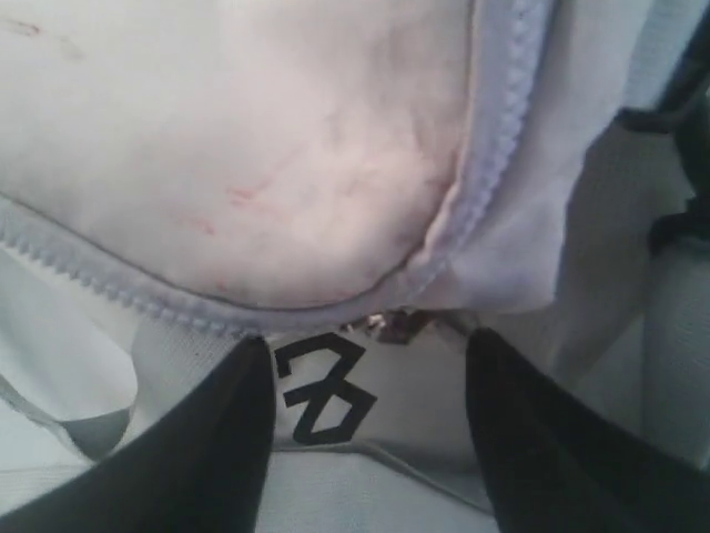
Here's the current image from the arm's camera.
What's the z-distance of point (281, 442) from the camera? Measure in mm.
145 millimetres.
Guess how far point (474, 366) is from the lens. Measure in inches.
4.3 inches.
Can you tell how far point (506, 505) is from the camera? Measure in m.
0.095 metres.
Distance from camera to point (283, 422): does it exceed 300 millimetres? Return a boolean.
False
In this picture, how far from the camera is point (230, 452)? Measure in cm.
8.9 centimetres.
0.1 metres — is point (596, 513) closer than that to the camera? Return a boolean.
True
